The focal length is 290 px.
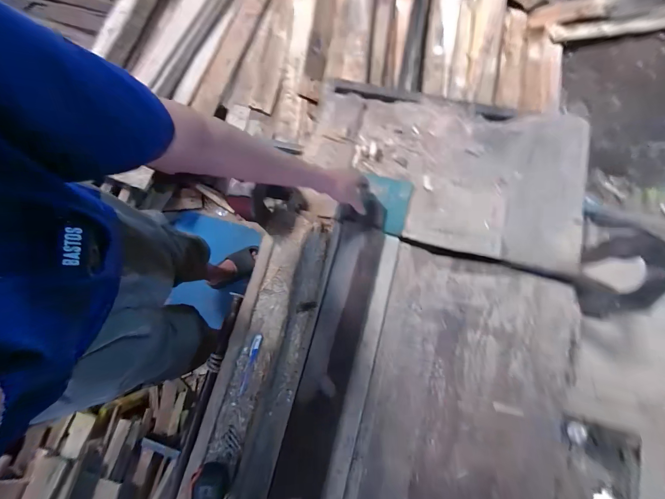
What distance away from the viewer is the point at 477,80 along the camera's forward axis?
141.7 cm

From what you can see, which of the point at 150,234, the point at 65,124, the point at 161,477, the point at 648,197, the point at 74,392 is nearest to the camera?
the point at 65,124

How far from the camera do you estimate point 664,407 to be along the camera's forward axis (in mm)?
703

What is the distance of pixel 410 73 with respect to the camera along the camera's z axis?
4.037 feet

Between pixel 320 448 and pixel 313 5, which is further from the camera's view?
pixel 313 5

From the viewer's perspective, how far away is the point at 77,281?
363 mm

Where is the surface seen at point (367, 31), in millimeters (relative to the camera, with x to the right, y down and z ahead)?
(137, -855, 1133)

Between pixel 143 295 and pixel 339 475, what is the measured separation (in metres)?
0.530

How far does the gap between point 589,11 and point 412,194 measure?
191.1 cm

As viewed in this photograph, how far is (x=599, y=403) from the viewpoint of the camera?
0.724 meters

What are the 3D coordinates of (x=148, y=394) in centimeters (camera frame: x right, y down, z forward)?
(-72.6, 57.2, 114.2)

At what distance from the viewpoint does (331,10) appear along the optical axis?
1.145 m

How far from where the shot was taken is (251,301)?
0.631 m

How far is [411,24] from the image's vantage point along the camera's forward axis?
1.231m

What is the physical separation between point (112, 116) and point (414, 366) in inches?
26.25

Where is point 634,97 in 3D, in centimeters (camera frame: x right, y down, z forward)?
(162.3, -81.3, 155.2)

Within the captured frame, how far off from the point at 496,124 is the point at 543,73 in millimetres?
1296

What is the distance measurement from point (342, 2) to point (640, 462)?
6.841 feet

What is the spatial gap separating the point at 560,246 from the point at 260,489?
2.674 ft

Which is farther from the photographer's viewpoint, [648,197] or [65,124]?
[648,197]

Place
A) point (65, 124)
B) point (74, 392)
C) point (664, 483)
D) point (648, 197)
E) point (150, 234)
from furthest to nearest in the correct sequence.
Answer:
1. point (648, 197)
2. point (664, 483)
3. point (150, 234)
4. point (74, 392)
5. point (65, 124)

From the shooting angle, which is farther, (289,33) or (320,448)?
(289,33)

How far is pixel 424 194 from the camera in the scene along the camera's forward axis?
71.0 centimetres
